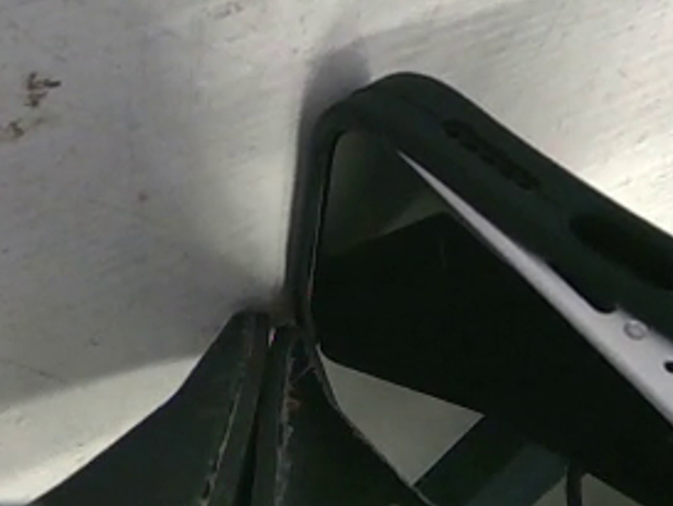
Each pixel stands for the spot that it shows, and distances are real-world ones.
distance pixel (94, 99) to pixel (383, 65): 3.7 centimetres
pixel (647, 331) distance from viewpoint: 10.3 centimetres
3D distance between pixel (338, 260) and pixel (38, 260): 4.4 centimetres
